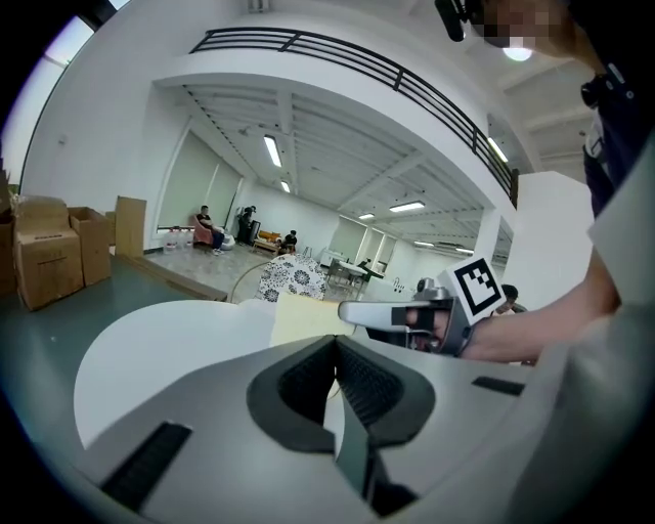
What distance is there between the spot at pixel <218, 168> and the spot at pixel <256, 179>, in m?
1.551
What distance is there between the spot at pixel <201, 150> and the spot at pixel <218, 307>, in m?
4.140
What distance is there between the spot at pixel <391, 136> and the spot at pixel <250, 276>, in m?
3.454
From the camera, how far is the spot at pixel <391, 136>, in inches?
65.9
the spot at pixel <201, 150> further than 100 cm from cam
yes
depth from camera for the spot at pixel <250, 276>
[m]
2.988
